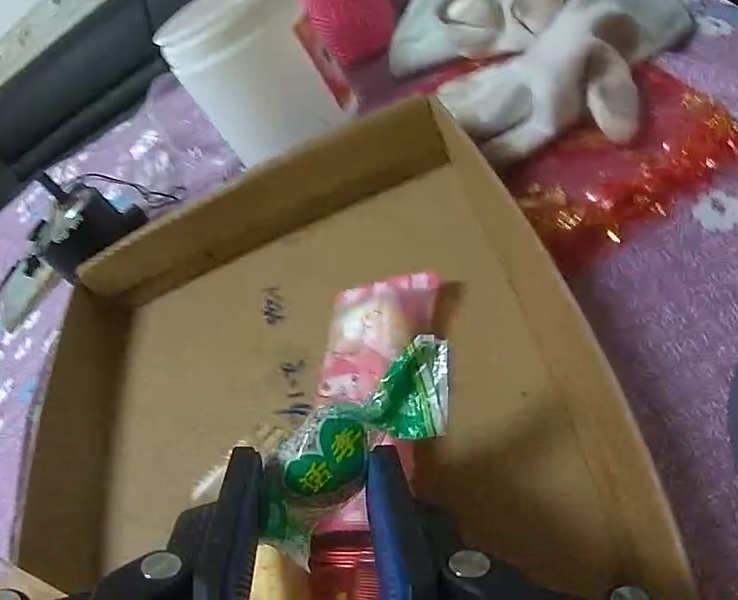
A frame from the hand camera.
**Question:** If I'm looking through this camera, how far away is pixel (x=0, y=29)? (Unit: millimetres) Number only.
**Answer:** 1231

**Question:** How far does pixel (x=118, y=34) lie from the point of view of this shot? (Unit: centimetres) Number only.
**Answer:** 114.9

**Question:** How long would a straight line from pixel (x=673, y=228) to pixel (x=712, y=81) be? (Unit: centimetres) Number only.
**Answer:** 9.1

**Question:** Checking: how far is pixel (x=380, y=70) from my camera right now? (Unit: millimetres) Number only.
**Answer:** 336

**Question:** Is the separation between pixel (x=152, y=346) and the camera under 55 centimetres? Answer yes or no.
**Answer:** yes

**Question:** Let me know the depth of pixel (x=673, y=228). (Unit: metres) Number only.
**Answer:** 0.174

